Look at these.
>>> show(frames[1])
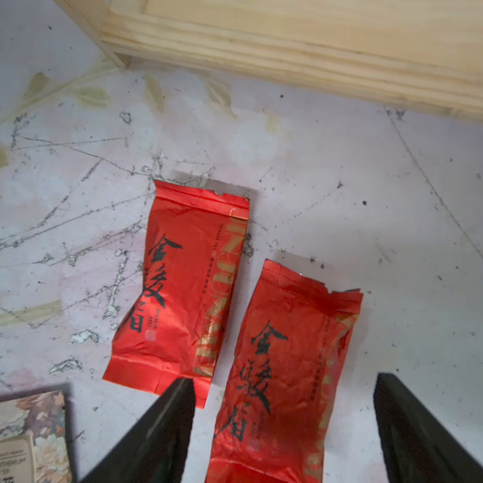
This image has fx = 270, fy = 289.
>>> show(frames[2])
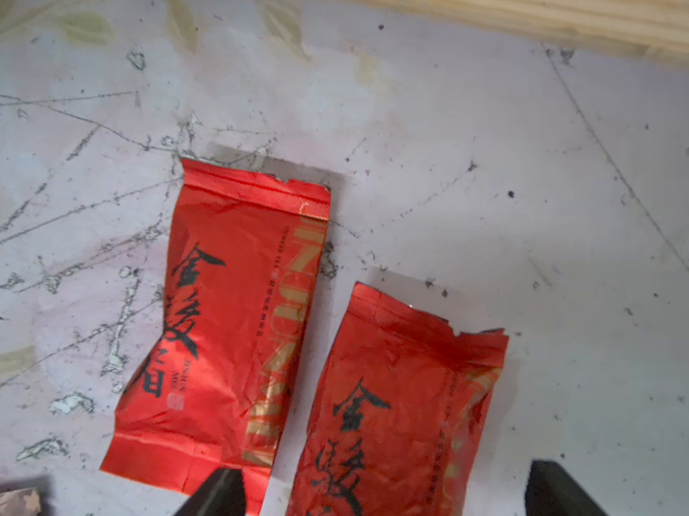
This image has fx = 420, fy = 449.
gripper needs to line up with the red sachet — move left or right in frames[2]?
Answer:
left
